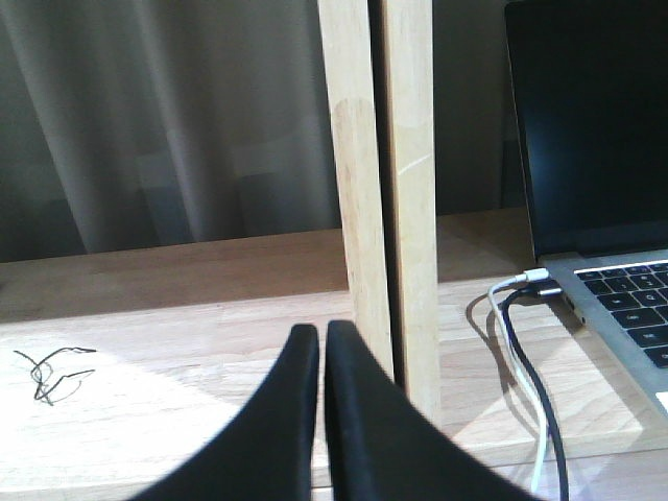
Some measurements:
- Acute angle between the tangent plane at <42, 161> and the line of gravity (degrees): 5 deg
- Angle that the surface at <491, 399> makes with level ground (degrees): 0 deg
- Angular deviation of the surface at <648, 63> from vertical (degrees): 25 deg
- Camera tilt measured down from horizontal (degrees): 28 deg
